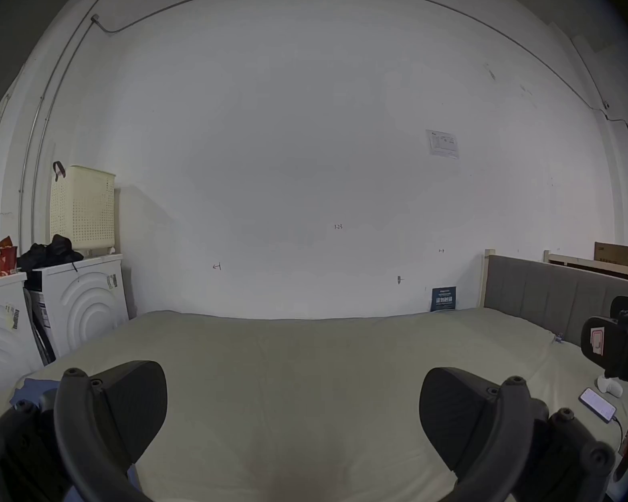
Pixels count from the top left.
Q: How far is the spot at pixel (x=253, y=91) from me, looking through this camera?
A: 107.2 centimeters
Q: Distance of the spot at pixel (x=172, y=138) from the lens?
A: 106.9 centimeters
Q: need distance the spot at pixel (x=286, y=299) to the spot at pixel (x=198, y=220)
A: 63.7 centimeters
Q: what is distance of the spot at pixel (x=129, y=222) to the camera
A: 108.7 centimeters
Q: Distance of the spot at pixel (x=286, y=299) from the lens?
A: 114.8 centimeters
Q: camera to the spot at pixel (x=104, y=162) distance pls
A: 104.5 centimeters
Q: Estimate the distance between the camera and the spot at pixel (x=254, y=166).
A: 110.6 centimeters
